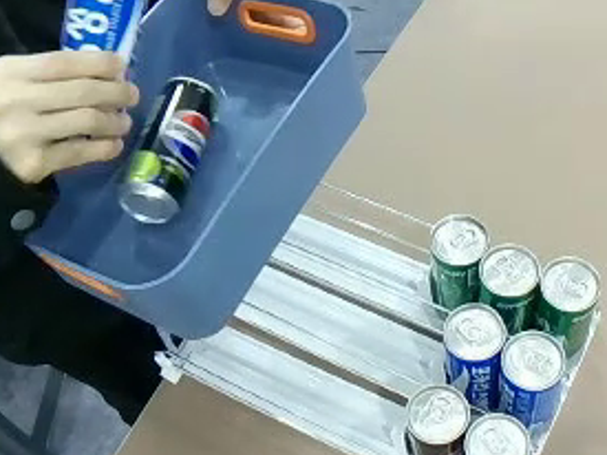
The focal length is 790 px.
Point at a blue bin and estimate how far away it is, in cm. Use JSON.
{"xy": [197, 279], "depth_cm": 52.0}
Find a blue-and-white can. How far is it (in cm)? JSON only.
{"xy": [535, 363], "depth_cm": 62.0}
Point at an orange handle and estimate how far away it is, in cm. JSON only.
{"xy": [259, 16], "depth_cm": 65.5}
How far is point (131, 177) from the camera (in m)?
0.585
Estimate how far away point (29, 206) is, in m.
0.510
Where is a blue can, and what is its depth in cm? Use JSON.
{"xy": [109, 3], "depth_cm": 47.8}
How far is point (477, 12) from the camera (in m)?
1.015
